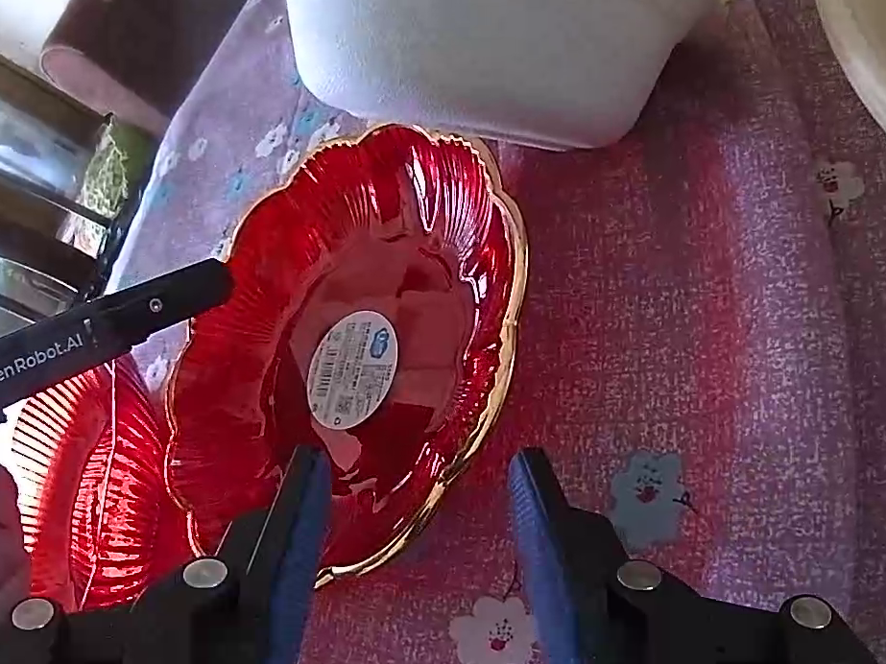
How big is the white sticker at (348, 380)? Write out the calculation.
Actual size: about 4.5 cm
Edge pixels: (330, 429), (374, 312)
Apparent size = sqrt((374 - 330)^2 + (429 - 312)^2) = 125 px
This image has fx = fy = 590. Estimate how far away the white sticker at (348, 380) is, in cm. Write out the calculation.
Distance = focal length * actual size / apparent size = 590 * 4.5 / 125 = 21.2 cm
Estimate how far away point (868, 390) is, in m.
0.10
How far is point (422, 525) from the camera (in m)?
0.13
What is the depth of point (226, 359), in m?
0.24
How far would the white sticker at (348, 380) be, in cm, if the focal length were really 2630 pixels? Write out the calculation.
Distance = focal length * actual size / apparent size = 2630 * 4.5 / 125 = 94.7 cm
